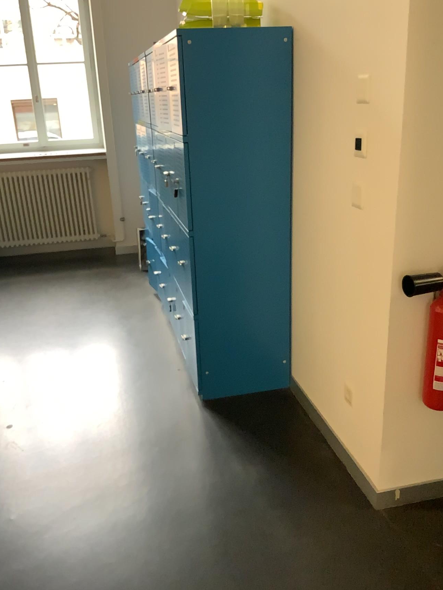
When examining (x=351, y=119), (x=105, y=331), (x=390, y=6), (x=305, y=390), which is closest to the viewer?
(x=390, y=6)

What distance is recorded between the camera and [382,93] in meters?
1.69

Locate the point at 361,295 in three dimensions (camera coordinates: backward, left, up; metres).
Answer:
(-1.98, -0.50, 0.00)

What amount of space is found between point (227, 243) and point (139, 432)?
0.98 metres

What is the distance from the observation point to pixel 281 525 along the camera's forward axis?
79.5 inches

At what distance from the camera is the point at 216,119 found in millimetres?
2405

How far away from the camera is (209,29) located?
2331 millimetres

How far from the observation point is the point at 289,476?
7.48 ft

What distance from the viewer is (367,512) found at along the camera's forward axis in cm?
207

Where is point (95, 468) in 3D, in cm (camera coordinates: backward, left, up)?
(-237, 53, -74)

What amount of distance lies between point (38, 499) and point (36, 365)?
125cm

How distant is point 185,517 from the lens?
2.08m

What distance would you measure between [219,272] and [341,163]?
0.83 metres

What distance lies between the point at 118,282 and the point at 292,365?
229 centimetres

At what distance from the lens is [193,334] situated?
2.74 meters

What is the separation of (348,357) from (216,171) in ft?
3.28

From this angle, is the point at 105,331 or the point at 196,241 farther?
the point at 105,331

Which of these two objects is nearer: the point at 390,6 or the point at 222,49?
the point at 390,6

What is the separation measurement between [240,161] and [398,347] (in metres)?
1.11

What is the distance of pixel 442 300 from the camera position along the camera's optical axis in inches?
72.1

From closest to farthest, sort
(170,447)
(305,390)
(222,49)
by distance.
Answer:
(222,49) < (170,447) < (305,390)

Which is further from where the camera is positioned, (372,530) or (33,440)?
(33,440)

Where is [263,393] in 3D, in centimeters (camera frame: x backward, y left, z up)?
(-290, -22, -51)
